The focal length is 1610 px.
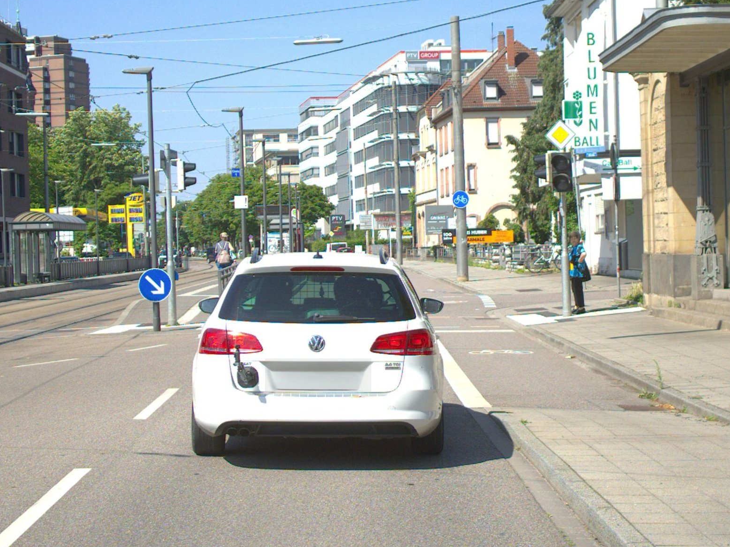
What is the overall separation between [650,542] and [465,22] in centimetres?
4975

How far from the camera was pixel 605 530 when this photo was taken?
8413mm

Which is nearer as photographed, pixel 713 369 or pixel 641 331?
pixel 713 369

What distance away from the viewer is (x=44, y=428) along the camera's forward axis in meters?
13.3

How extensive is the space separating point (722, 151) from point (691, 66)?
1.72 metres

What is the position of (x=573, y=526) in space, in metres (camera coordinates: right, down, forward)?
(1.13, 1.36, 8.75)

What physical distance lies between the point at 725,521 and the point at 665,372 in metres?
8.42

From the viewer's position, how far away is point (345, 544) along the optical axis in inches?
323

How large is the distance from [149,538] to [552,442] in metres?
4.28

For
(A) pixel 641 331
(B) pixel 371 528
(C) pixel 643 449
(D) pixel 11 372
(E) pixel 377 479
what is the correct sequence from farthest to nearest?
(A) pixel 641 331, (D) pixel 11 372, (C) pixel 643 449, (E) pixel 377 479, (B) pixel 371 528

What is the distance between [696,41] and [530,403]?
380 inches

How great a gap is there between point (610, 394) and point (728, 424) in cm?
297

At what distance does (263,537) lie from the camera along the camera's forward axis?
832 centimetres

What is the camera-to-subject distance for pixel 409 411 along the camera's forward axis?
10.1m

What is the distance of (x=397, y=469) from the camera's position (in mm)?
10680

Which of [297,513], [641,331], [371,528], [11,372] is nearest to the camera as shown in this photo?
[371,528]

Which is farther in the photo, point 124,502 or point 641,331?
point 641,331

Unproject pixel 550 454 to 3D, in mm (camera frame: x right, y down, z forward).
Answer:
(1271, 1227, 11055)

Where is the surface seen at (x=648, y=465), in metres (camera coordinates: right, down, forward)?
(1.82, 1.23, 10.40)

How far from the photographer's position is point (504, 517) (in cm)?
912

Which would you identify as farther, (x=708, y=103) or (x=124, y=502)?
(x=708, y=103)

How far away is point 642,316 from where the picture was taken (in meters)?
28.2

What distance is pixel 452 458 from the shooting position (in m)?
10.9
